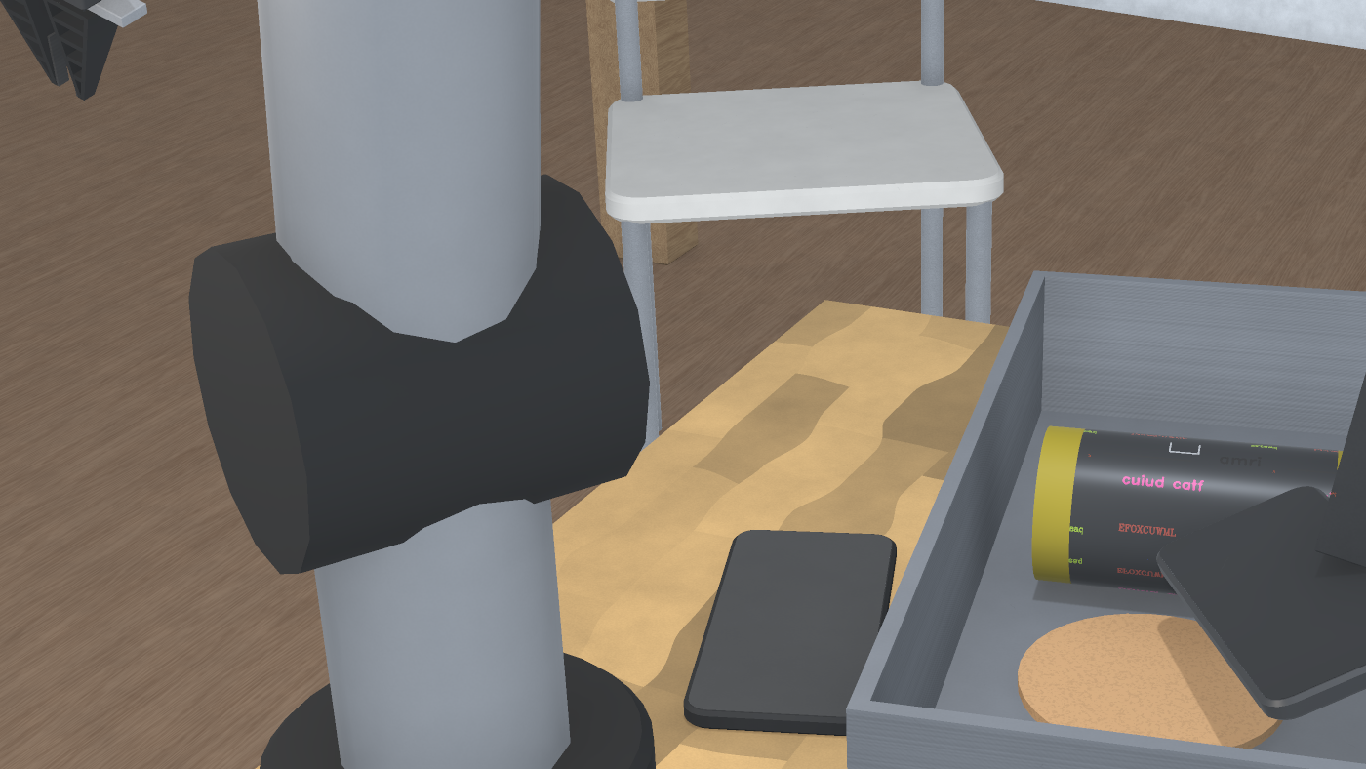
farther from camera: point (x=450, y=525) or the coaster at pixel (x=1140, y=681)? The coaster at pixel (x=1140, y=681).
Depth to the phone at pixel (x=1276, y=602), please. About 0.718 m.
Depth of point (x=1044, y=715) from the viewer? About 0.757 m.
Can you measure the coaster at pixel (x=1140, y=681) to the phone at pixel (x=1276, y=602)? About 0.076 m.
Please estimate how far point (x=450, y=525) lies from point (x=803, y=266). About 2.670 m.
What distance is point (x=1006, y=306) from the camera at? About 3.081 m.
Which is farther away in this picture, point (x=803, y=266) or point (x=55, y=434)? Point (x=803, y=266).
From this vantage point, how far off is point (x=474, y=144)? About 0.577 m.
